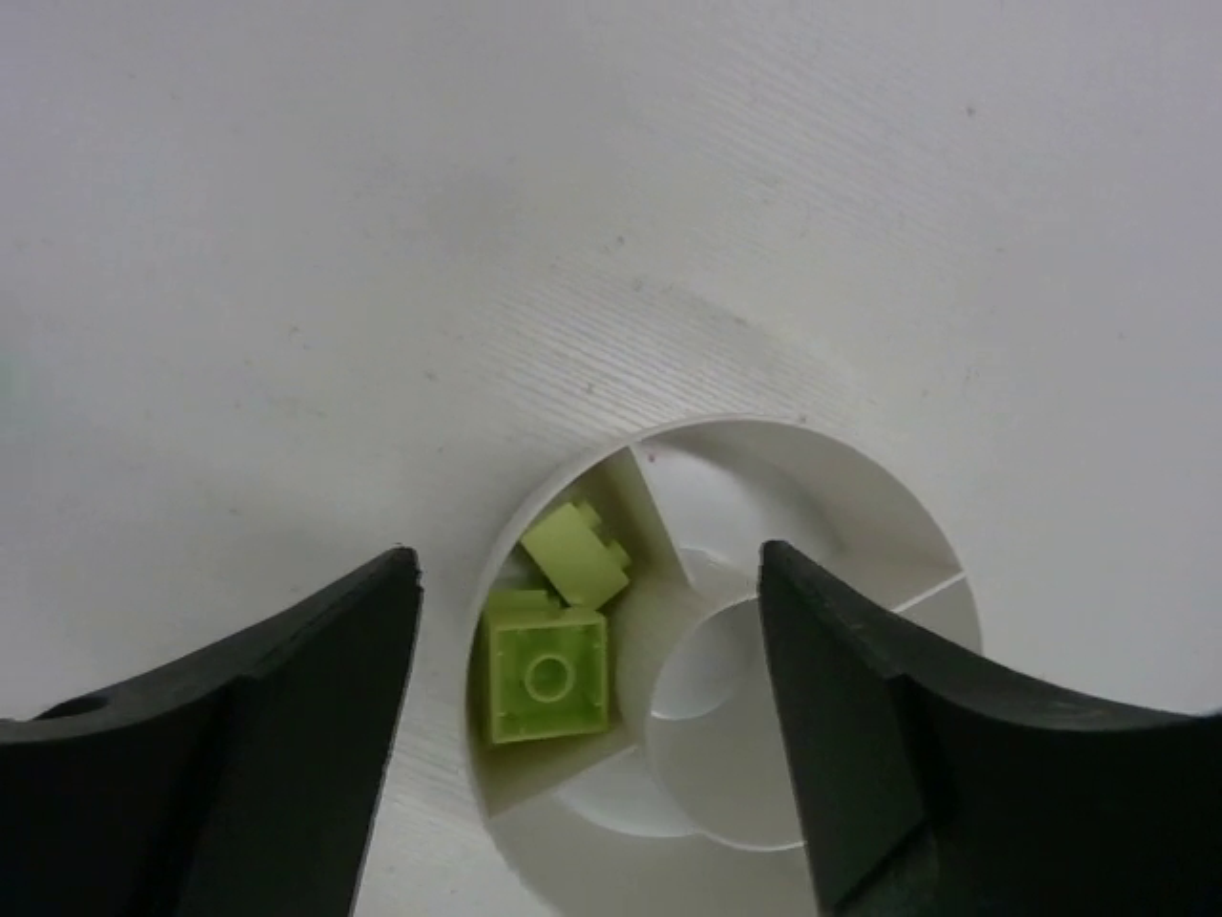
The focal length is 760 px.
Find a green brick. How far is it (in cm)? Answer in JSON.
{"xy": [583, 562], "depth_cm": 21.6}
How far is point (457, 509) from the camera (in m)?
0.281
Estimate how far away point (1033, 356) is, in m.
0.322
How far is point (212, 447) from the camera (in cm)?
26.7
